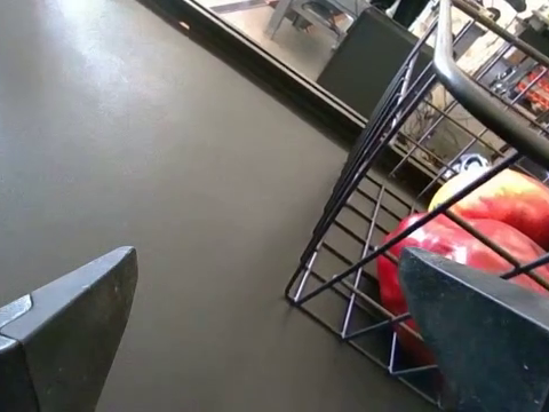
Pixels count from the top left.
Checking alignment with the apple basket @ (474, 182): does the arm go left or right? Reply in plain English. For alignment with the apple basket, the direction of travel is right.
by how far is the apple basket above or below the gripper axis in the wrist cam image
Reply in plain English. Relative to where the jaws point in the wrist view, the apple basket is 2.6 centimetres up.
